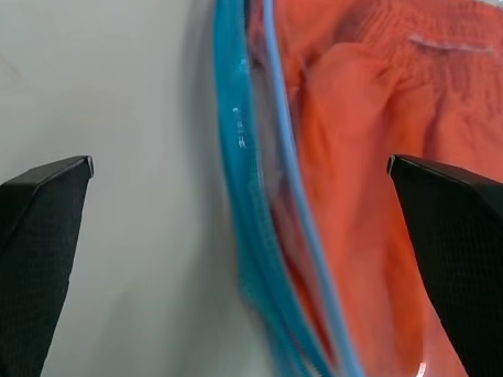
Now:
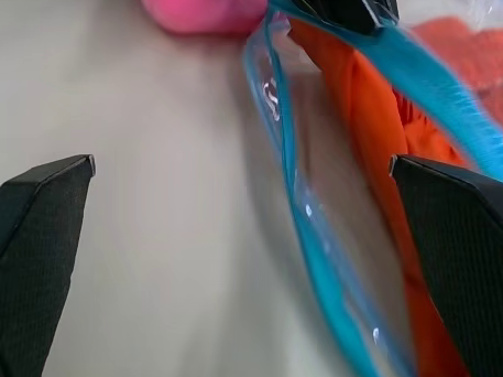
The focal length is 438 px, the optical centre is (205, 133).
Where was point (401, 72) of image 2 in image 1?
moved
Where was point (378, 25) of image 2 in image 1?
moved
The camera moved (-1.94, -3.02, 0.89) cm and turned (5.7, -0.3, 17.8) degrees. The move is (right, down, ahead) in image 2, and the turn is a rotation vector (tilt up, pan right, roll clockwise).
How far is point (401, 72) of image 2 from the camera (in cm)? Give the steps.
In image 1: it moved, so can't triangulate
Estimated depth ≈ 13.8 cm
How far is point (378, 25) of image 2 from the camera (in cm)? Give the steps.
In image 1: it moved, so can't triangulate
Estimated depth ≈ 13.2 cm
